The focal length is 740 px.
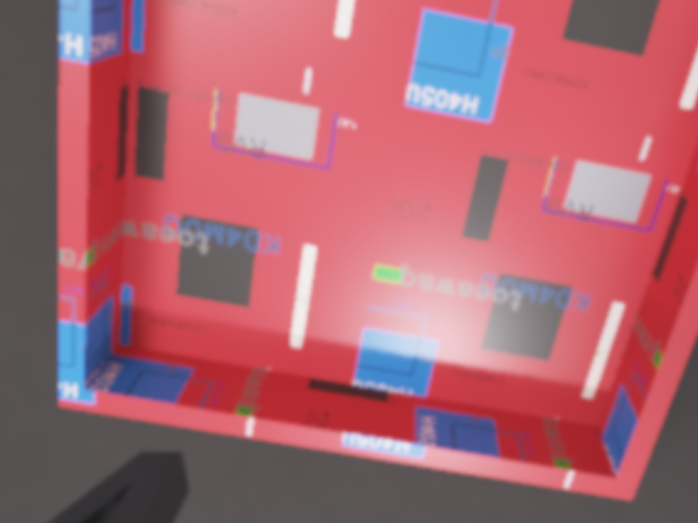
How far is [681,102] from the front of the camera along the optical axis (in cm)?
20.4

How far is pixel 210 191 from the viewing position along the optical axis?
9.00 inches

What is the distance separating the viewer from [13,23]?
218 mm

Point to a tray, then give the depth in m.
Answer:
(408, 129), 0.215 m

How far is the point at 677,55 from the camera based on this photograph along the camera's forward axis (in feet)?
0.65

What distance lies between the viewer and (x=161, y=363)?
0.805 feet

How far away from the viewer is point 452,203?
0.729ft

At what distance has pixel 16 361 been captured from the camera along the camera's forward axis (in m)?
0.26

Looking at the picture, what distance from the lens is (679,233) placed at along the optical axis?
0.686ft

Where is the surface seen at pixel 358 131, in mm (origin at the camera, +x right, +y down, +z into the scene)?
(3, -38, 217)
